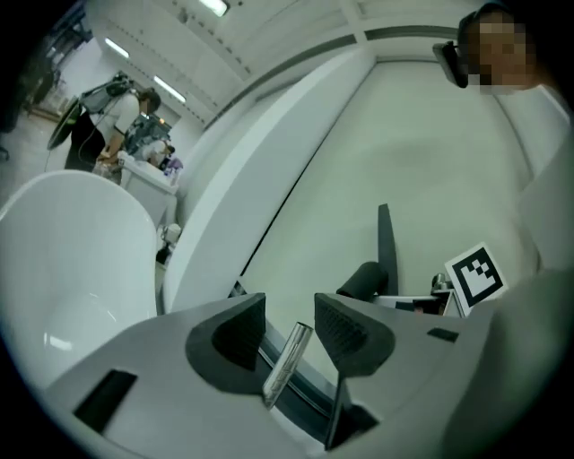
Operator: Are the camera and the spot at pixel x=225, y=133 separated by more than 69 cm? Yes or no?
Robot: Yes.
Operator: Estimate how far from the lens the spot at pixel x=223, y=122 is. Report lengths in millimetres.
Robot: About 1568 mm.
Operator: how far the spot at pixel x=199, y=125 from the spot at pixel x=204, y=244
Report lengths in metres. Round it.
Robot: About 5.55 m.
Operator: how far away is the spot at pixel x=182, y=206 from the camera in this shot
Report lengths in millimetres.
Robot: About 1307 mm.
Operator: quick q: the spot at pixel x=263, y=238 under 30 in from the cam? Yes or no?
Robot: Yes.
